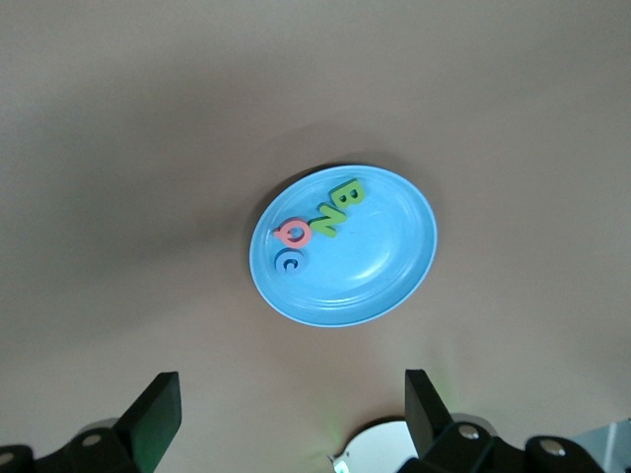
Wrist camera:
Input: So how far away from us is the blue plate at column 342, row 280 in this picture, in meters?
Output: 0.438 meters
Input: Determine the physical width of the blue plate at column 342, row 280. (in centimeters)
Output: 19.6 centimeters
